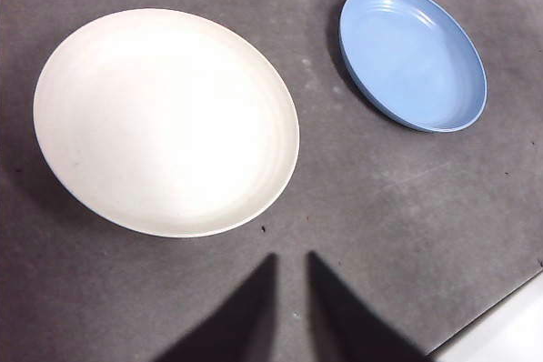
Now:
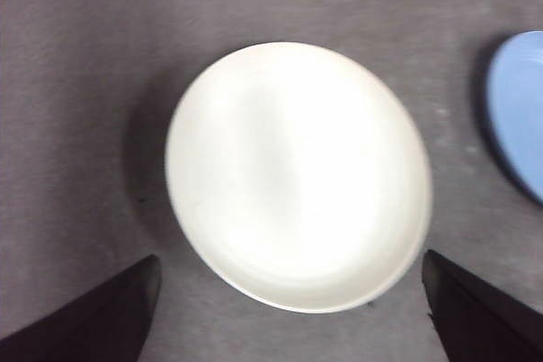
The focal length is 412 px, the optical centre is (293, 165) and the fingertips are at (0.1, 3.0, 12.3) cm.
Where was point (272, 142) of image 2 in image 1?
[144, 101]
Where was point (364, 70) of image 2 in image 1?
[223, 28]
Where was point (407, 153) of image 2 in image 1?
[276, 94]
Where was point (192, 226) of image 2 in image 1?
[73, 183]
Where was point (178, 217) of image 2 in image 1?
[58, 178]
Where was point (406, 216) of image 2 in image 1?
[282, 148]
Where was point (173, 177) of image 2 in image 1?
[44, 142]
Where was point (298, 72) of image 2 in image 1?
[159, 36]
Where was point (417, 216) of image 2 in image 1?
[292, 147]
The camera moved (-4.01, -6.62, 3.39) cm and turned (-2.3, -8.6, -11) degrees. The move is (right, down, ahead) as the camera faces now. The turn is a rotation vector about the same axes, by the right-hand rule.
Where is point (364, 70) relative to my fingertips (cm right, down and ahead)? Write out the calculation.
Same point in image 1: (223, 28)
Lens distortion: small
With the camera's turn undone = (223, 28) rotated by (2.3, 8.6, 11) degrees = (314, 6)
Disparity in y = 6 - 70 = -64 px
Pixels from centre = 6 - 165 = -159 px
Depth = (focal length · move down - pixels from centre · move ahead) / disparity = (412 · (-6.62) - (-159) · 3.39) / (-64) = (-2727.44 - (-539.01)) / (-64) = -2188.43 / (-64) = 34.2 cm
Right of the camera = (x - centre x) · depth / focal length = (364 - 293) · 34.2 / 412 = 5.9 cm
Down from the camera = (y - centre y) · depth / focal length = (70 - 165) · 34.2 / 412 = -7.9 cm
Offset = (right, down, depth) - fingertips = (5.9, -7.9, 34.2) - (0.1, 3.0, 12.3) = (5.8, -10.9, 21.9) cm
Is that point where the fingertips would close? no
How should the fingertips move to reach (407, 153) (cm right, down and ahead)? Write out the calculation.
Same point in image 1: (276, 94)
Lens distortion: small
With the camera's turn undone = (276, 94) rotated by (2.3, 8.6, 11) degrees = (354, 80)
Disparity in y = 80 - 153 = -73 px
Pixels from centre = 80 - 165 = -85 px
Depth = (focal length · move down - pixels from centre · move ahead) / disparity = (412 · (-6.62) - (-85) · 3.39) / (-73) = (-2727.44 - (-288.15)) / (-73) = -2439.29 / (-73) = 33.4 cm
Right of the camera = (x - centre x) · depth / focal length = (407 - 293) · 33.4 / 412 = 9.2 cm
Down from the camera = (y - centre y) · depth / focal length = (153 - 165) · 33.4 / 412 = -1.0 cm
Offset = (right, down, depth) - fingertips = (9.2, -1.0, 33.4) - (0.1, 3.0, 12.3) = (9.1, -4.0, 21.1) cm
Is that point where the fingertips would close? no
